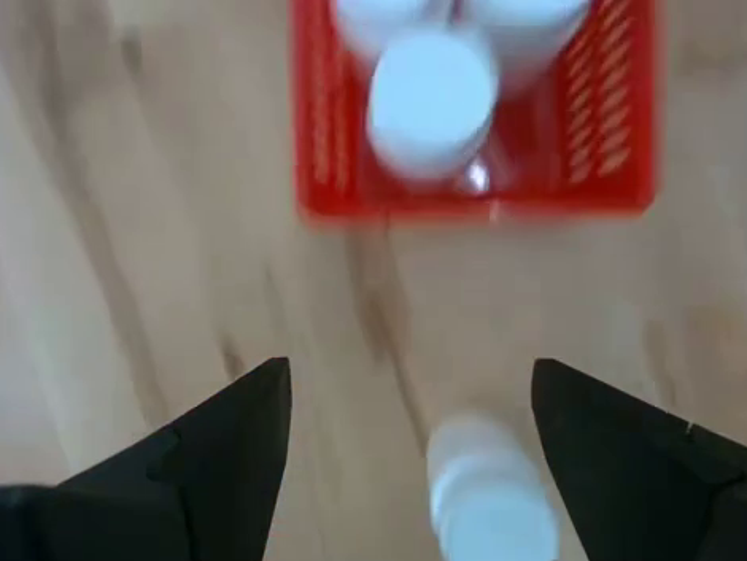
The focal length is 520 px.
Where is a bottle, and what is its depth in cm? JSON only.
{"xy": [491, 514], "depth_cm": 15.5}
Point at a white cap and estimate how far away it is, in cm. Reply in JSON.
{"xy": [434, 86], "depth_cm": 14.8}
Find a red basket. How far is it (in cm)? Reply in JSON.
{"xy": [579, 124], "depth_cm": 19.6}
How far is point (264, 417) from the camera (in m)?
0.084
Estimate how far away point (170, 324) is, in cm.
23.4
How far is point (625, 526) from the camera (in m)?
0.074
